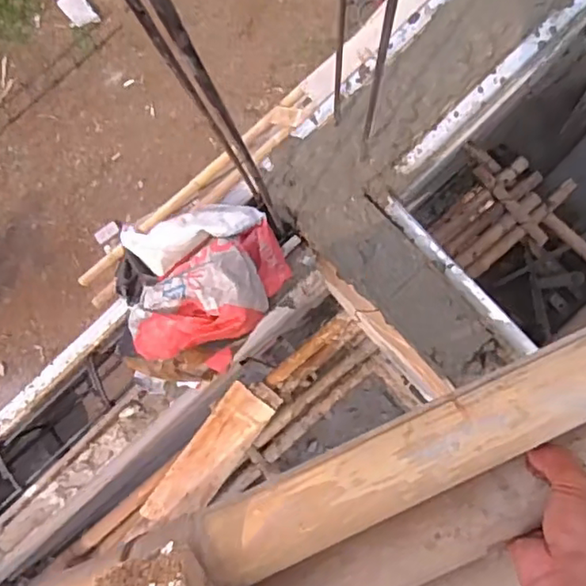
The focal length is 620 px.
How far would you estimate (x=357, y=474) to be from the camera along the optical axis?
38.9cm

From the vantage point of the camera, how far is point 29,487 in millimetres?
972

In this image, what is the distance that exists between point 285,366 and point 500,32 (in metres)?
1.78

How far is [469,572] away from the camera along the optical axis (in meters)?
0.45

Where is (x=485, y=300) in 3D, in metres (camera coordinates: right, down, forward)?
(0.295, 0.011, 0.942)

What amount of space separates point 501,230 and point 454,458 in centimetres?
221.8

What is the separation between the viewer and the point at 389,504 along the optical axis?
1.283ft

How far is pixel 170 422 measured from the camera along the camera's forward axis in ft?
8.54

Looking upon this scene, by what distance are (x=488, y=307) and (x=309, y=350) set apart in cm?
159.1

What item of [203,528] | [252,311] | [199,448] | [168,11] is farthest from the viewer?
[199,448]

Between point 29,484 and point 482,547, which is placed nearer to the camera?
point 482,547

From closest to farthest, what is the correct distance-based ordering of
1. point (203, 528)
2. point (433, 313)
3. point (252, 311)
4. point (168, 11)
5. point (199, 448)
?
point (168, 11) → point (203, 528) → point (252, 311) → point (433, 313) → point (199, 448)

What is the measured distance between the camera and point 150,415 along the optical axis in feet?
3.19

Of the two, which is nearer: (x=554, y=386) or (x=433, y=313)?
(x=554, y=386)

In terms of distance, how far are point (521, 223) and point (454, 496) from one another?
2208 millimetres

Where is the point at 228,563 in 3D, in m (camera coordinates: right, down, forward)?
(-0.040, 0.166, 0.378)

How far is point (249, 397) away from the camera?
2.47m

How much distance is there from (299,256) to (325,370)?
160.4 centimetres

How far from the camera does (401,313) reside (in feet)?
3.06

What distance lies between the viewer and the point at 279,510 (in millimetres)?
382

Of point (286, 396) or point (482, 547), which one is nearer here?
point (482, 547)

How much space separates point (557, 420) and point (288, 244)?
1.970ft

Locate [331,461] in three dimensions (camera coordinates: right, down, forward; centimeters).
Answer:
(2.5, 10.9, 39.8)
